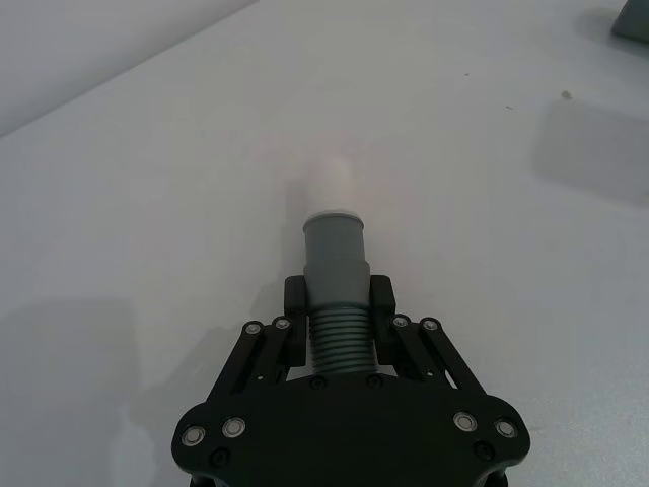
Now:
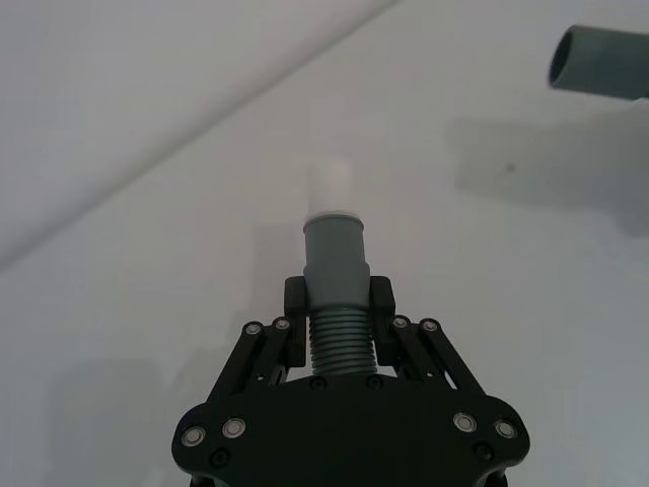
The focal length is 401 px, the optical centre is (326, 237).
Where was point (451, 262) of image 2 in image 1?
[495, 178]
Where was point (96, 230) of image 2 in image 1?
[69, 102]
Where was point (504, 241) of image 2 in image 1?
[554, 163]
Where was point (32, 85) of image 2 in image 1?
out of view
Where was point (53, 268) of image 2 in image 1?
[11, 139]
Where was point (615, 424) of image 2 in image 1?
out of view
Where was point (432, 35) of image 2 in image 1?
out of view
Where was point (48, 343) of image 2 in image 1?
[1, 225]
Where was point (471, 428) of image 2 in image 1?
on the gripper
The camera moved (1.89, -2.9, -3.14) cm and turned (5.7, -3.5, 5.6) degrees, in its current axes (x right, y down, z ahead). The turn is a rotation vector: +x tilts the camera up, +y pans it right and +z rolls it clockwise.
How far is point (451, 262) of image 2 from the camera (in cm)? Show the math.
Same point in image 1: (495, 178)
Lens distortion: small
Without the rotation = (495, 178) rotated by (-5.7, 3.5, -5.6) degrees = (518, 200)
Shift in x = 518 - 451 = 67 px
Pixels from centre = 518 - 326 = 192 px
Depth = (focal length × move right - pixels from centre × move ahead) / shift = (401 × 1.89 - 192 × (-3.14)) / 67 = (757.89 - (-602.88)) / 67 = 1360.77 / 67 = 20.3 cm
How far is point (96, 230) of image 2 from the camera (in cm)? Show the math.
Same point in image 1: (69, 102)
Lens distortion: small
Without the rotation = (69, 102) rotated by (-5.7, 3.5, -5.6) degrees = (99, 172)
Shift in y = 172 - 230 = -58 px
Pixels from centre = 172 - 237 = -65 px
Depth = (focal length × move down - pixels from centre × move ahead) / shift = (401 × (-2.9) - (-65) × (-3.14)) / (-58) = (-1162.9 - 204.1) / (-58) = -1367 / (-58) = 23.6 cm
